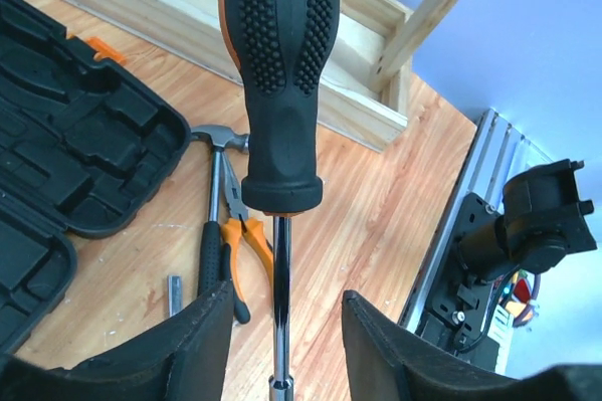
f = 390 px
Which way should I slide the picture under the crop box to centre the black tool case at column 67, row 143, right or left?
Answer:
Right
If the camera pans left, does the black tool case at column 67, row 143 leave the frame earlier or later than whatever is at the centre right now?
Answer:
Later
